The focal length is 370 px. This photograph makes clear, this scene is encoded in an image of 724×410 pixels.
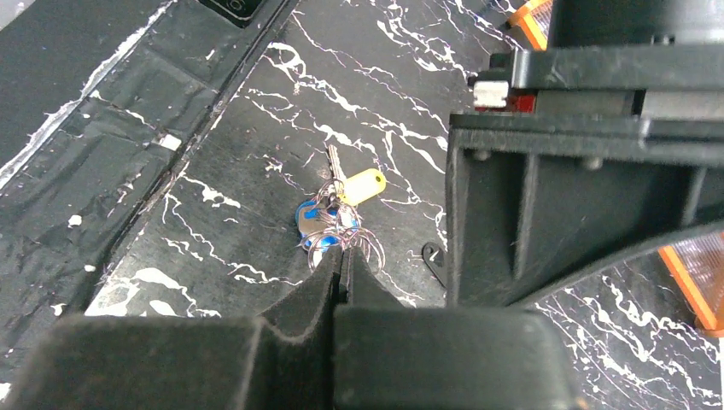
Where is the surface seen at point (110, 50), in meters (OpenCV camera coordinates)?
(-0.170, -0.107, 0.247)

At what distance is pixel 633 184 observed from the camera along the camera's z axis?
0.104 metres

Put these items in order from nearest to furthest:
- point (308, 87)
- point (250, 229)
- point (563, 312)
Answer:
point (250, 229)
point (308, 87)
point (563, 312)

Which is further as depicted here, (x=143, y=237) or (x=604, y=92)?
(x=143, y=237)

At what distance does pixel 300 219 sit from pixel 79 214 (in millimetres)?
137

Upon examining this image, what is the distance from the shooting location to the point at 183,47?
0.899 feet

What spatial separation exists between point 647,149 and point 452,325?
3.47 inches

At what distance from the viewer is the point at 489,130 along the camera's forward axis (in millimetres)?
108

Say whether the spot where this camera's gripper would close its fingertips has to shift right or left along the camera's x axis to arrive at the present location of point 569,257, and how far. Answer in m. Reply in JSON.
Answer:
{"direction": "right", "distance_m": 0.074}

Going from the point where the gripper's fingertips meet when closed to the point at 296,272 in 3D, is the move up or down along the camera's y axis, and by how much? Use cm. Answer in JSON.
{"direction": "down", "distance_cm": 2.8}

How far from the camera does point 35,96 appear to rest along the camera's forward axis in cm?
22.2

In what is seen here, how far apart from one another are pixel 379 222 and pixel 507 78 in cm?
21.6

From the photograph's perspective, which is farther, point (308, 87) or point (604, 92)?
point (308, 87)

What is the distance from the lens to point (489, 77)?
0.105 meters

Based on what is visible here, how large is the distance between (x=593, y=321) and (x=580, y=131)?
397 mm

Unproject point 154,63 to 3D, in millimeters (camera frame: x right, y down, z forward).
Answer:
(-148, -103, 261)

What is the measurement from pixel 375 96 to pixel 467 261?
0.243m

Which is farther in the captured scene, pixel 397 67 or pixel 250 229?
pixel 397 67

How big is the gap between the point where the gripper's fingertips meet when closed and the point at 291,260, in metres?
0.130

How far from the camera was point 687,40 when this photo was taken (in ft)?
0.307

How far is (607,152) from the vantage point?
0.094 metres

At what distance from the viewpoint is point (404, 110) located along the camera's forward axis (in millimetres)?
354

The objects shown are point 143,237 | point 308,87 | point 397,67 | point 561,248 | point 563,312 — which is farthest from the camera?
point 563,312

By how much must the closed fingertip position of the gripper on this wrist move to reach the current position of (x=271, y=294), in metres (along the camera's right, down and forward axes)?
(-0.056, 0.042, 0.109)

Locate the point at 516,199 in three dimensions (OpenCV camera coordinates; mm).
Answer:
(50, -3, 120)

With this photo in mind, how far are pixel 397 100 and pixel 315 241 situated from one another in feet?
0.533

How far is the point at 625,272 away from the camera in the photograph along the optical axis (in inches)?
18.00
